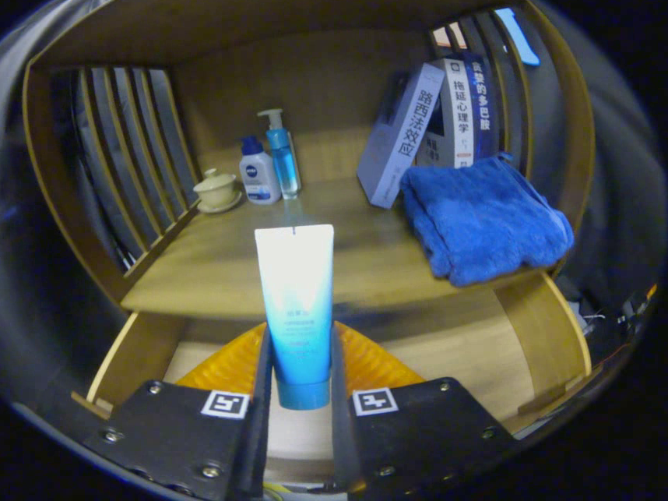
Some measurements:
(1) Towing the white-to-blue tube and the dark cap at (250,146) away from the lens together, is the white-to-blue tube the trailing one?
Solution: yes
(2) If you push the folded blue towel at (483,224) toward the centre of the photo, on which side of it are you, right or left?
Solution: right
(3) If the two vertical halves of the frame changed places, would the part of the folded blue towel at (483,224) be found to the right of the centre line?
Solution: no
